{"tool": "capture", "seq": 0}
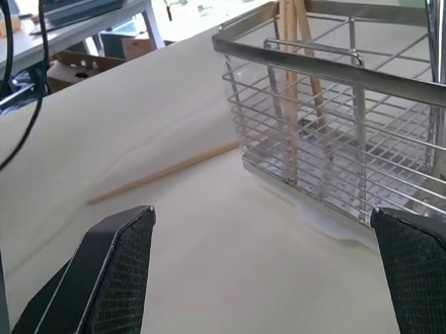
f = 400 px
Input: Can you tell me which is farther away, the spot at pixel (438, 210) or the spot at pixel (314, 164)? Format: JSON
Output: {"estimate": "spot at pixel (314, 164)"}
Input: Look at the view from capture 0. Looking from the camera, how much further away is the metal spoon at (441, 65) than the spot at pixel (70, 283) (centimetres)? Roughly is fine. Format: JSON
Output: {"estimate_cm": 18}
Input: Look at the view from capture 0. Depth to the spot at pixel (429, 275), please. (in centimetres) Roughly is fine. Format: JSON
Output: {"estimate_cm": 8}
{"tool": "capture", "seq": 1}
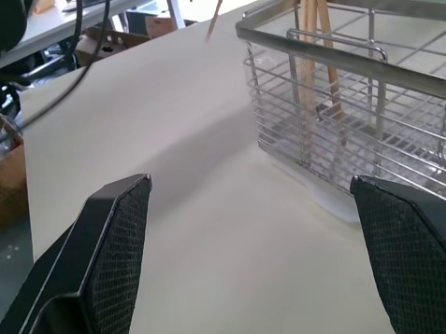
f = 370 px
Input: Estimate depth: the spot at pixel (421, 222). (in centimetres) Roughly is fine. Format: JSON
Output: {"estimate_cm": 7}
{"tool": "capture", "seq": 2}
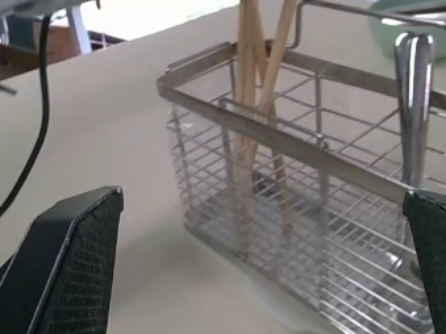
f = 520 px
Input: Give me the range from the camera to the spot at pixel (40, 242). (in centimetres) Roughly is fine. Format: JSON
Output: {"estimate_cm": 7}
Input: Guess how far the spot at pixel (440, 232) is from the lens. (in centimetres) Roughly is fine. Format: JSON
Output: {"estimate_cm": 9}
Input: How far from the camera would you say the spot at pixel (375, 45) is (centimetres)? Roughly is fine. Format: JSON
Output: {"estimate_cm": 70}
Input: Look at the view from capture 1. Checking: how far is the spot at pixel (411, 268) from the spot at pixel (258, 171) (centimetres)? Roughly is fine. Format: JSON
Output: {"estimate_cm": 29}
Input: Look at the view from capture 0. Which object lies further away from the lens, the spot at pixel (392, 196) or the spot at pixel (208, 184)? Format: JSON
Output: {"estimate": "spot at pixel (208, 184)"}
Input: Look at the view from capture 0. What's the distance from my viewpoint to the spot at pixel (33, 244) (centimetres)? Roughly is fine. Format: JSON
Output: {"estimate_cm": 38}
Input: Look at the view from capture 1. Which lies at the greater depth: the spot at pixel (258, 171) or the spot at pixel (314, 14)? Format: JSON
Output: {"estimate": "spot at pixel (258, 171)"}
